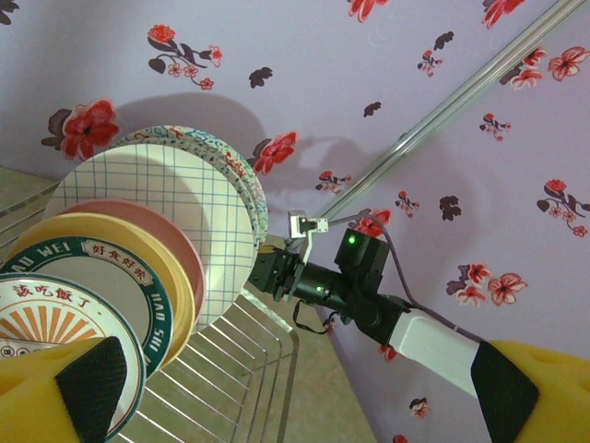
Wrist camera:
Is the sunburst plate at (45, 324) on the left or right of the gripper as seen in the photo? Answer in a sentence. In the photo, the sunburst plate at (45, 324) is found to the left of the gripper.
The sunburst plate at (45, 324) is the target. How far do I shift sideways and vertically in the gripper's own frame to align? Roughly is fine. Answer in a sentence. The alignment correction needed for the sunburst plate at (45, 324) in the end effector's frame is 22 cm left and 16 cm down.
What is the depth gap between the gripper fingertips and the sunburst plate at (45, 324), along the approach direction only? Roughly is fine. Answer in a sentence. Ignoring sideways offset, the sunburst plate at (45, 324) is ahead of the fingertips along the gripper's pointing direction by 16 cm.
